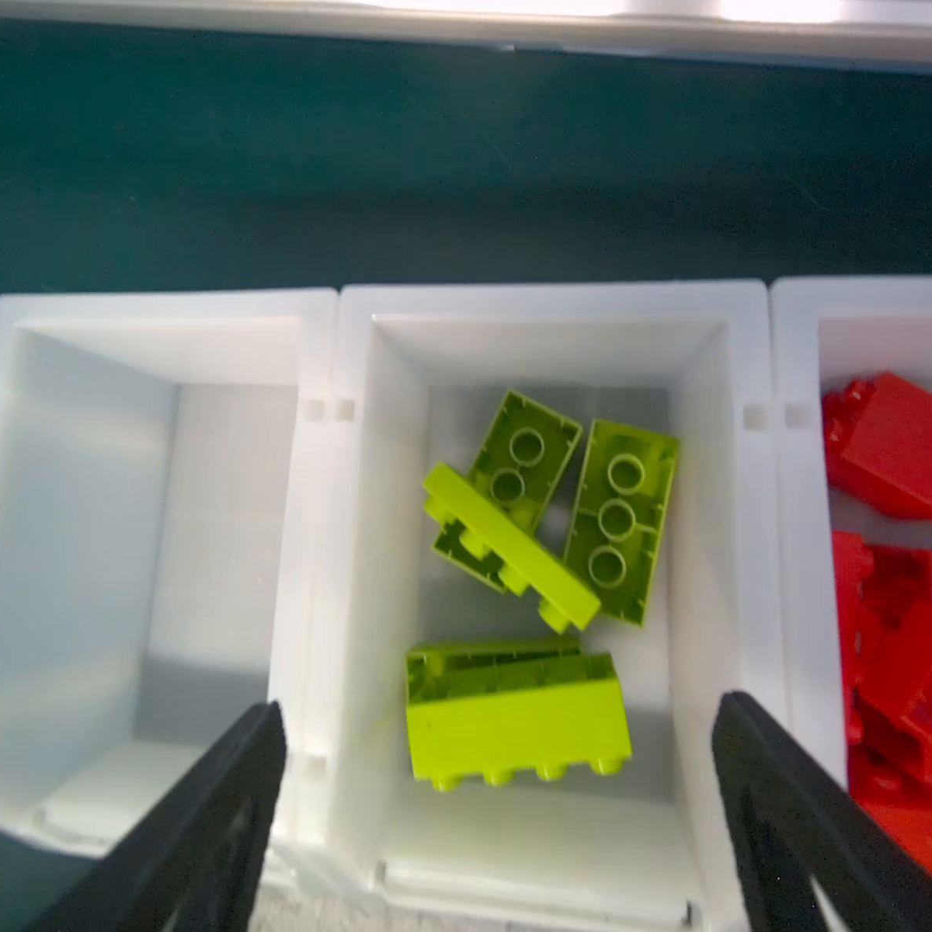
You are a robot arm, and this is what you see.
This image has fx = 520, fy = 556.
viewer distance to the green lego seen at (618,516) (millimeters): 184
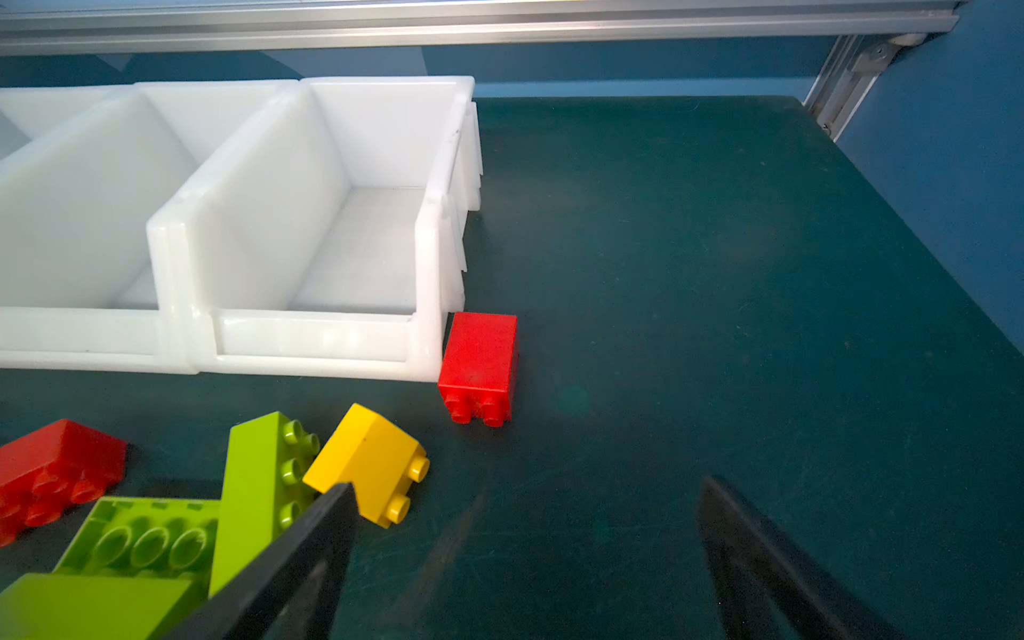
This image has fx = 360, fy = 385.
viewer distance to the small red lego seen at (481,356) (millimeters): 166
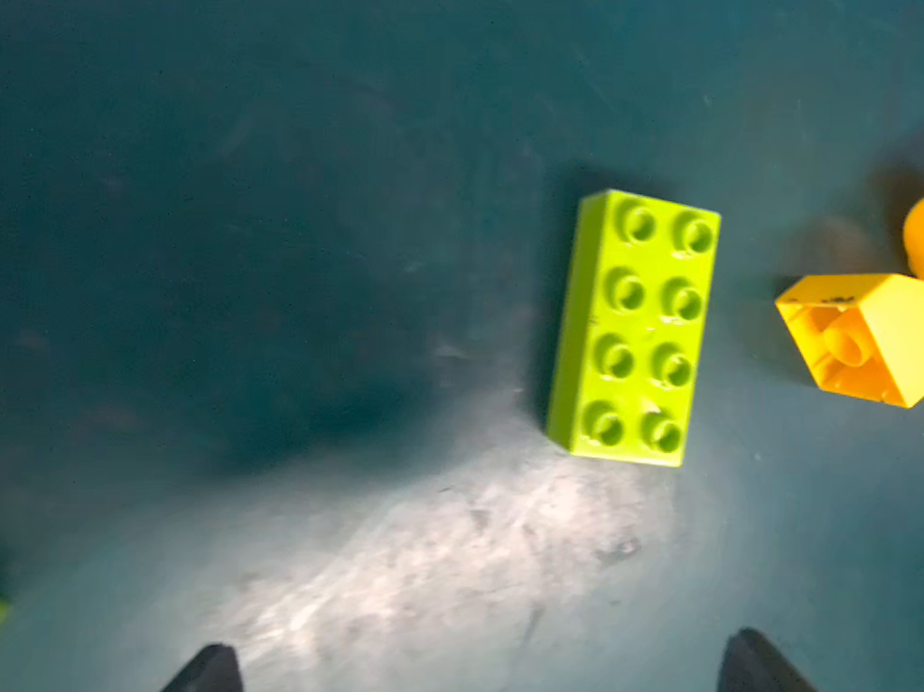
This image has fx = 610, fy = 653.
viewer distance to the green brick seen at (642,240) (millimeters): 151
